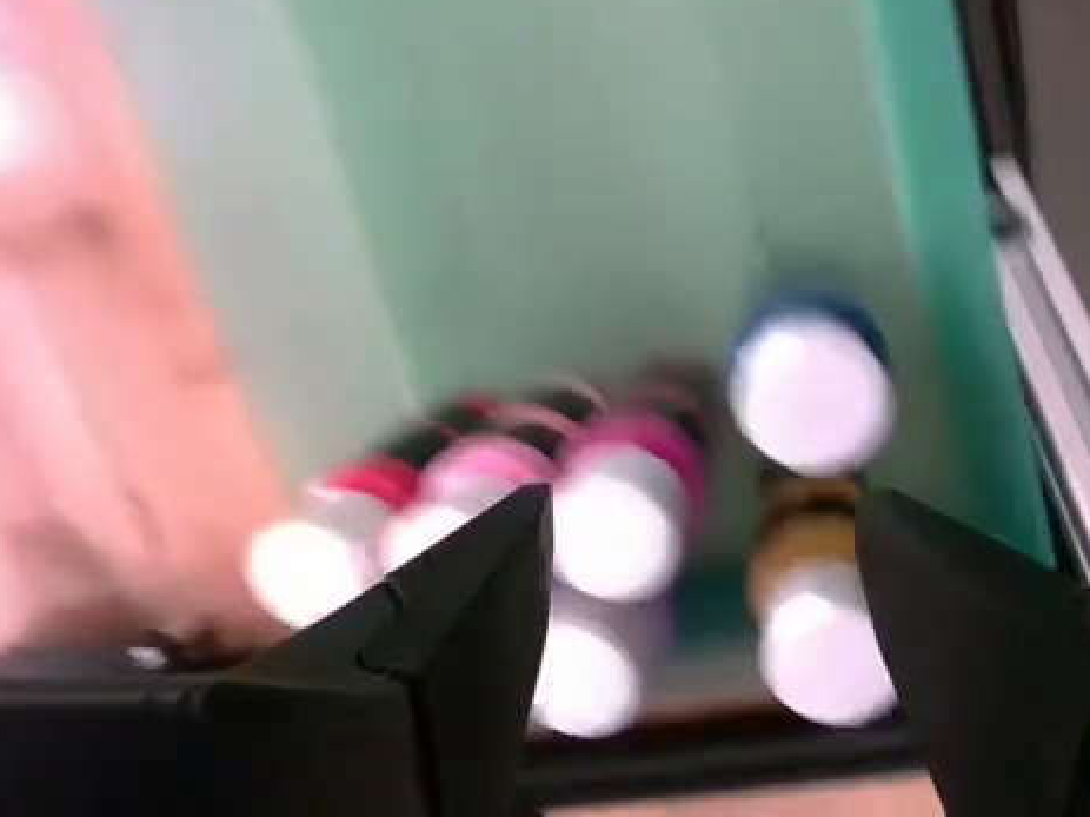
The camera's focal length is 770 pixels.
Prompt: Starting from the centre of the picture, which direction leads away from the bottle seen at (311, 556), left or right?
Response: right

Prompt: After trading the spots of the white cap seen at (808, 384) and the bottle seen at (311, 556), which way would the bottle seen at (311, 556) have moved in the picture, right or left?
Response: right

